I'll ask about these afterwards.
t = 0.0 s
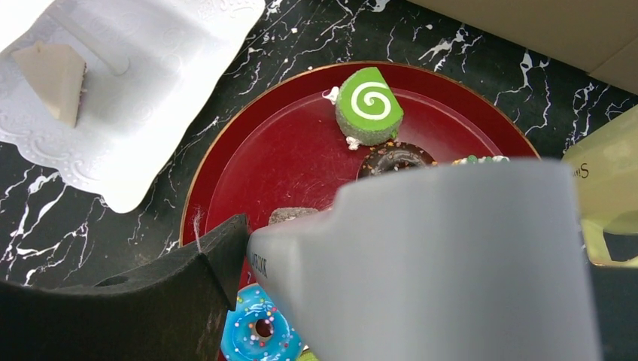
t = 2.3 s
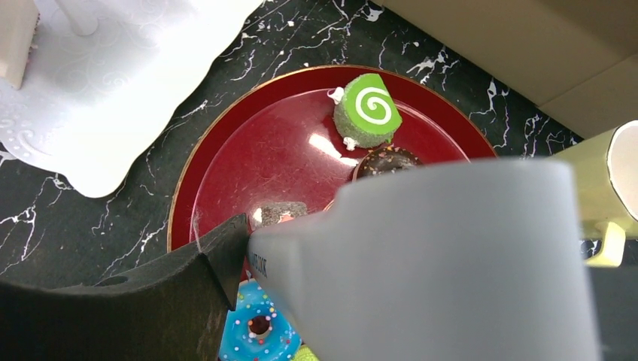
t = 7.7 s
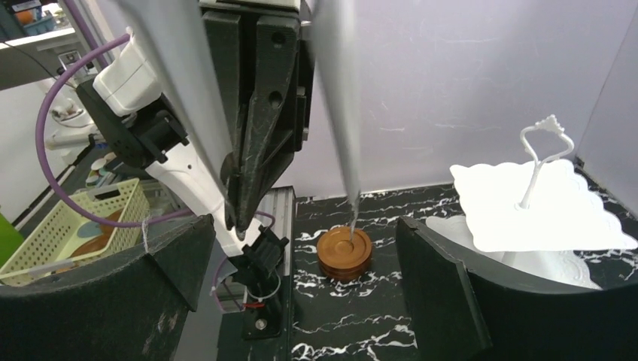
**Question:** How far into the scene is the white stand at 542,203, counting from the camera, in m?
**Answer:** Roughly 0.373 meters

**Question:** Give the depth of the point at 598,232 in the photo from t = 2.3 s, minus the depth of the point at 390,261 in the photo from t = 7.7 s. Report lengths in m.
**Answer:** -0.416 meters

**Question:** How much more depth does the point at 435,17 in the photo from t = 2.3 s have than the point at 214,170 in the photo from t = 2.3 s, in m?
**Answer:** Roughly 0.043 meters

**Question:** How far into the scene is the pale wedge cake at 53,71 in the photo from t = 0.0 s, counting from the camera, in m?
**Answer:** Roughly 0.299 meters

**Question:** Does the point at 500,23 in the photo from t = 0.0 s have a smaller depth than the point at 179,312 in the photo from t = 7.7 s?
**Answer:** No

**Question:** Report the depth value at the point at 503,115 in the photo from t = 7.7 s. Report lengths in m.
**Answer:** Roughly 0.759 meters

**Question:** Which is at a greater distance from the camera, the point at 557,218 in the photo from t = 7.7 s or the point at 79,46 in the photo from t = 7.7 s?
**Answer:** The point at 79,46 in the photo from t = 7.7 s

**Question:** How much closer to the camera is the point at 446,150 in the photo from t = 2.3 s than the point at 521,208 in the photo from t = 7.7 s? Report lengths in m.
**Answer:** 0.055 meters

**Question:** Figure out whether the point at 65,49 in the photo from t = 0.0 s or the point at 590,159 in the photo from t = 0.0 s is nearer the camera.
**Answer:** The point at 590,159 in the photo from t = 0.0 s

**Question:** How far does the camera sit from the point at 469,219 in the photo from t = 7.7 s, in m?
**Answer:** Roughly 0.367 meters

